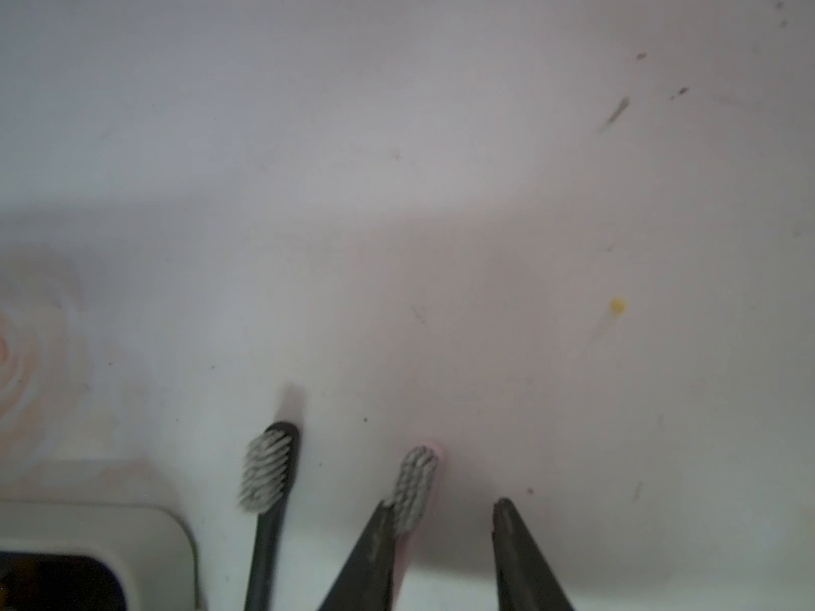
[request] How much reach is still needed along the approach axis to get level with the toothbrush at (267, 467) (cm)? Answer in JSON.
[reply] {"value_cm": 1.3}
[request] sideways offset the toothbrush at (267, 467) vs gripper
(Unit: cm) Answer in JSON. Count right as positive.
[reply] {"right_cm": -5.5}
